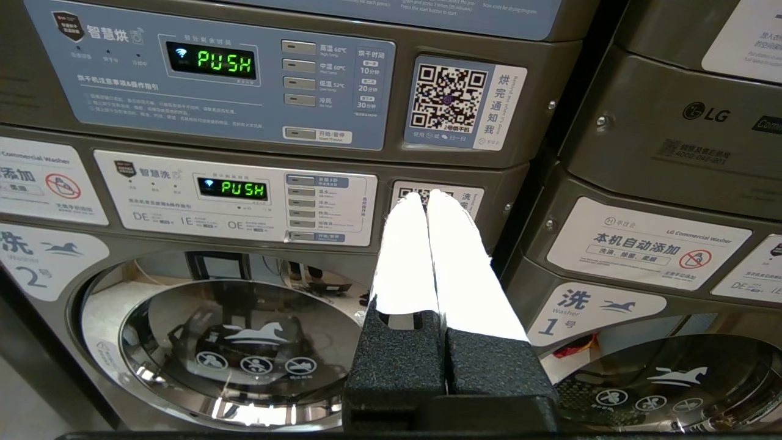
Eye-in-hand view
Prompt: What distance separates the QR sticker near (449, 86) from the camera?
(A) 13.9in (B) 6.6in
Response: A

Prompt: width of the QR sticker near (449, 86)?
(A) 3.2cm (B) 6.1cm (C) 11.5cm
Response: B

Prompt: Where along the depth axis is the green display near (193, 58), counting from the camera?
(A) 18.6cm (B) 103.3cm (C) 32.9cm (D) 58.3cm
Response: C

